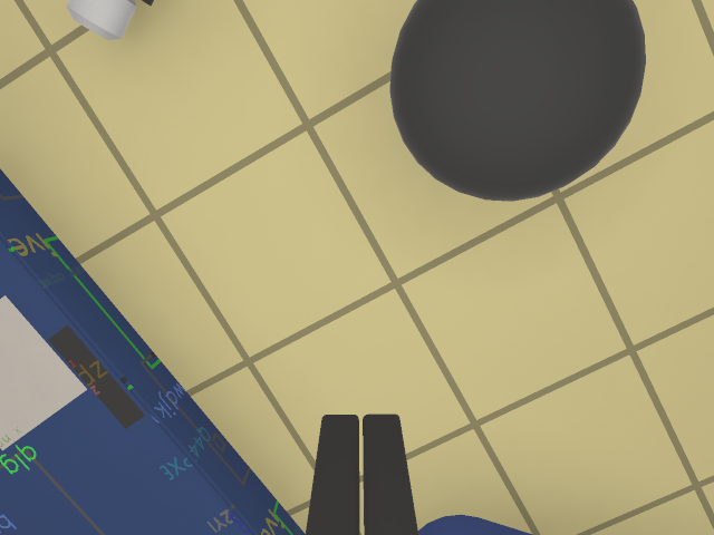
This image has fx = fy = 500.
Where do I need to move, side to side and up and down, to be pointing at the ball? Answer in inches.
Answer:
right 1.1 inches, then up 3.0 inches
Where do I need to move, side to side and up and down, to be pointing at point (676, 322)? Answer in inches.
Answer:
right 4.0 inches, then up 0.5 inches
Where do I need to move, side to side and up and down, to be pointing at point (186, 256)? Answer in inches.
Answer:
left 2.2 inches, then up 1.3 inches
What distance lies between point (184, 427) and the tips of the gripper? Answer in inches.
Answer:
about 2.8 inches
What is the depth gap between the gripper fingertips and point (676, 322), along the approach direction only? Answer in inches.
Answer:
about 1.9 inches
Determine if the end effector, advanced 3 inches along its pointing direction, would still be short of point (186, 256).
Answer:
nope
What is the distance between the camera and the ball? Answer in inches.
Answer:
about 3.7 inches
